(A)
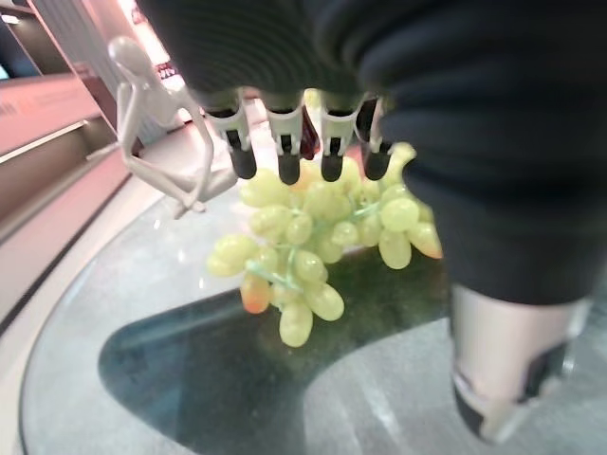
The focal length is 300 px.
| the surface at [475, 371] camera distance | 0.070 meters |
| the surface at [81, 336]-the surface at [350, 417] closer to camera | the surface at [350, 417] |
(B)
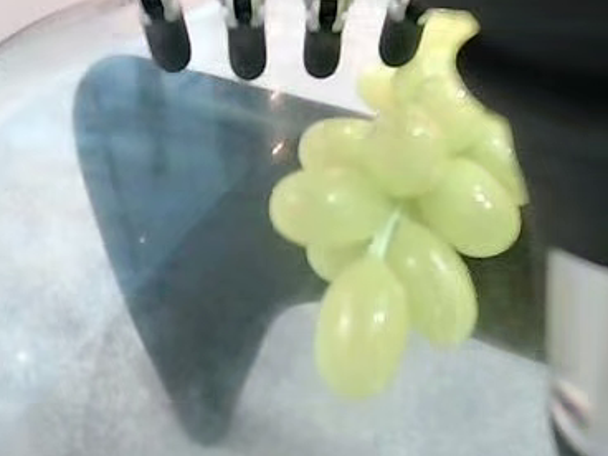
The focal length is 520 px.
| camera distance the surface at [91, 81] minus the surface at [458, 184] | 0.088 meters |
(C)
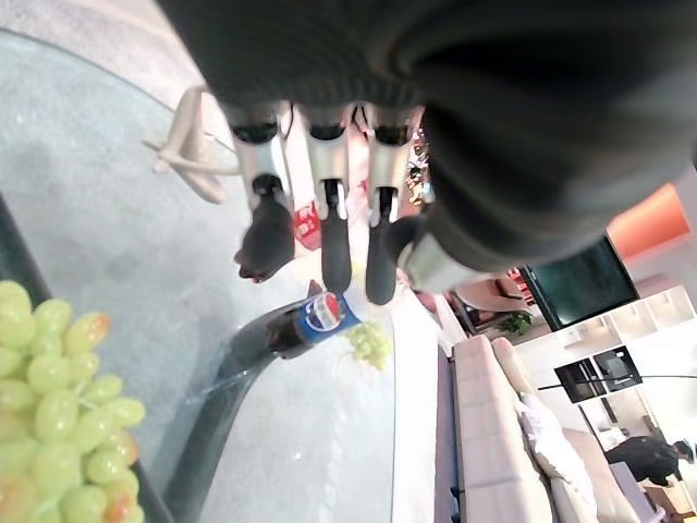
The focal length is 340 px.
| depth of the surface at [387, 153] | 0.121 meters |
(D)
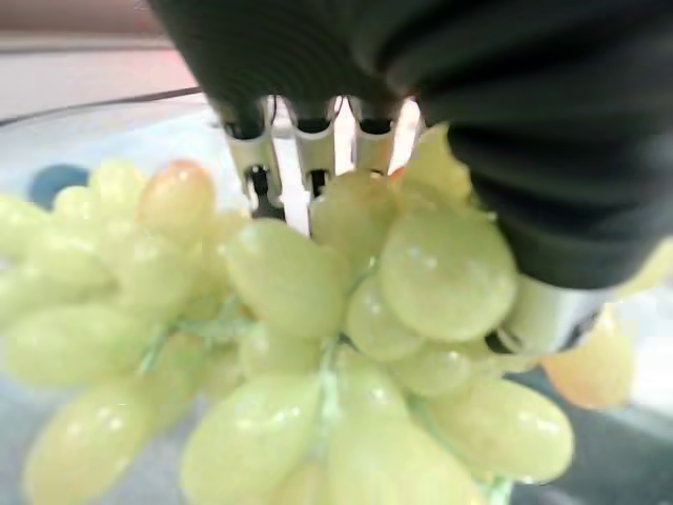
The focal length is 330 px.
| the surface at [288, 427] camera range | 0.083 meters |
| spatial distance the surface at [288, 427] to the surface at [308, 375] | 0.015 meters |
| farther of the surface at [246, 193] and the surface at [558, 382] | the surface at [246, 193] |
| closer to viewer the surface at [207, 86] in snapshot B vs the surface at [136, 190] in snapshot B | the surface at [136, 190] in snapshot B |
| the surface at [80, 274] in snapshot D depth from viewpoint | 0.094 meters |
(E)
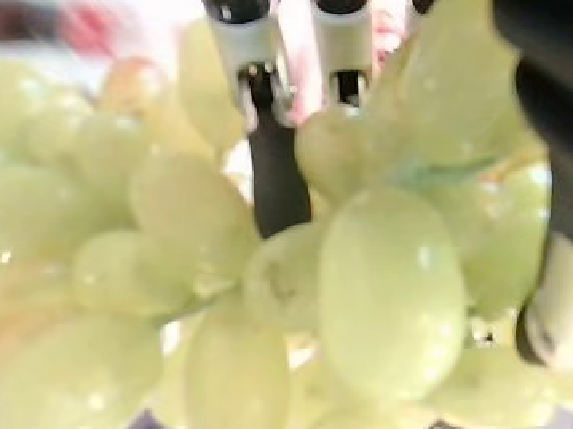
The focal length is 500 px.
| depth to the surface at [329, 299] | 0.082 meters |
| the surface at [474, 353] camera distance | 0.090 meters |
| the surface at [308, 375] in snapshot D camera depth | 0.093 meters |
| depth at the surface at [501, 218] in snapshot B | 0.162 meters |
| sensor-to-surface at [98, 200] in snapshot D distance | 0.107 meters |
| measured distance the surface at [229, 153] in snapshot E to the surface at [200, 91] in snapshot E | 0.016 meters |
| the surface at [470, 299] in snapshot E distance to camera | 0.087 meters |
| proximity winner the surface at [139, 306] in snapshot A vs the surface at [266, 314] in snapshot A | the surface at [266, 314] in snapshot A |
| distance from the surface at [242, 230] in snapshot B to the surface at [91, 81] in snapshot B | 0.129 meters |
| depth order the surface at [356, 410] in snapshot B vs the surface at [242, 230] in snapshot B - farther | the surface at [242, 230] in snapshot B |
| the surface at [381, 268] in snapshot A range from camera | 0.207 meters |
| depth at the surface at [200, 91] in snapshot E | 0.119 meters |
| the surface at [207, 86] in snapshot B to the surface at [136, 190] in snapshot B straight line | 0.075 meters |
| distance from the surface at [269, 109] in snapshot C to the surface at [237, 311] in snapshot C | 0.384 meters |
